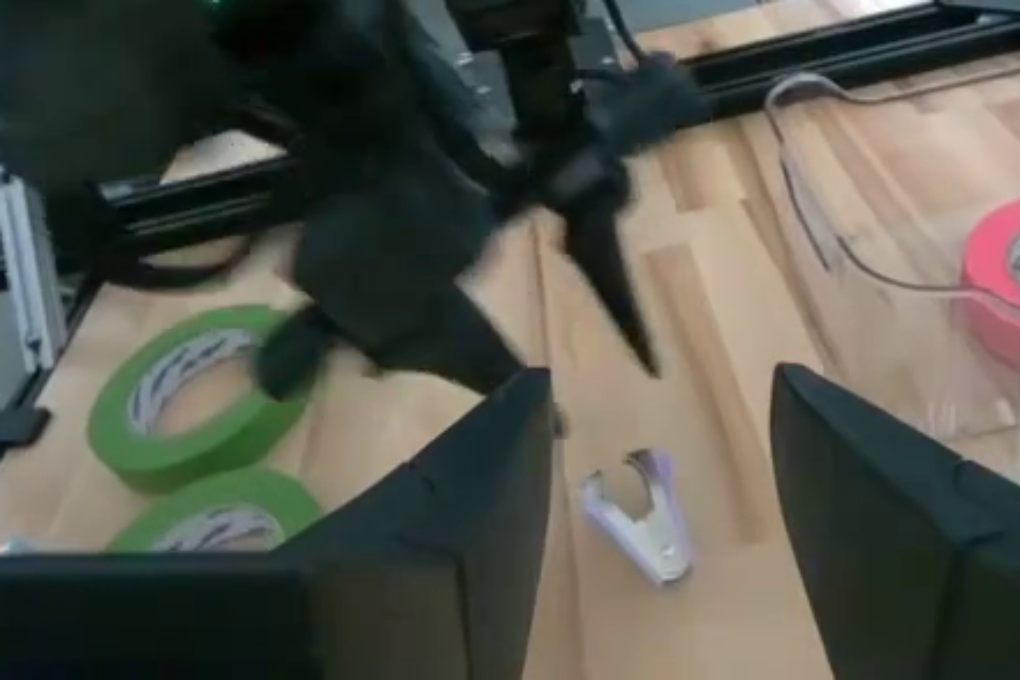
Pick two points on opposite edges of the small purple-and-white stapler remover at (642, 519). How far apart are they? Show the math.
Physical span ≈ 3.4 cm
Endpoints: (602, 529), (680, 510)
Span in the image = √((680 − 602)² + (529 − 510)²) = 80 px
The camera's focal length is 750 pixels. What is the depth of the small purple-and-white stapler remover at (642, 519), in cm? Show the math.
Distance from the camera = focal length × physical span ÷ span in the image = 750 × 3.4 ÷ 80 = 31.9 cm
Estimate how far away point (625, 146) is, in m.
0.23
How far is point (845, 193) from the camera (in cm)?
47.6
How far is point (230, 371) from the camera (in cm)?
45.7
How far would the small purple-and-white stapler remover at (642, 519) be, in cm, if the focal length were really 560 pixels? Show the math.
Distance from the camera = focal length × physical span ÷ span in the image = 560 × 3.4 ÷ 80 = 23.8 cm
